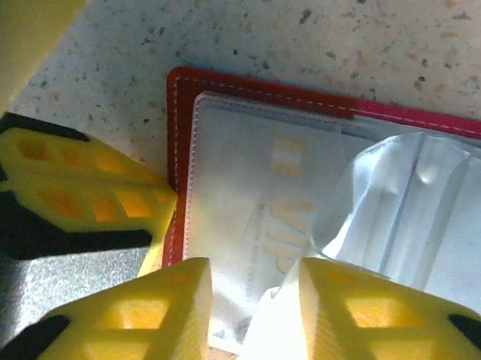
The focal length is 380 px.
To swap the sleeve near (228, 160) and the crumpled sleeves near (440, 191), which way should someone at the camera slide the crumpled sleeves near (440, 191), right or left?
a: right b: left

b: left

Should someone who says the crumpled sleeves near (440, 191) appears left of the gripper in the wrist camera view be corrected?
a: yes b: no

a: yes

